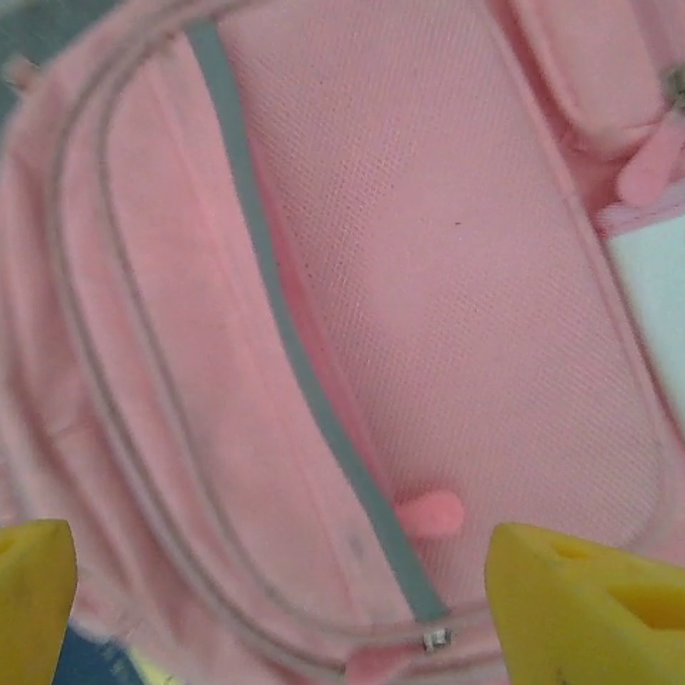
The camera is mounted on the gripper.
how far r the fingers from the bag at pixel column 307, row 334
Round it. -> 0.10 m
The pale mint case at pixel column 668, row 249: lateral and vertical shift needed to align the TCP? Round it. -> Right 0.13 m / up 0.02 m
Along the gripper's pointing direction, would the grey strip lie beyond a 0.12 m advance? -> No
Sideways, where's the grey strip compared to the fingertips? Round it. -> Right 0.05 m
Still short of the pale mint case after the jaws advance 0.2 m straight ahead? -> No
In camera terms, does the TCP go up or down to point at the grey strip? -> Down
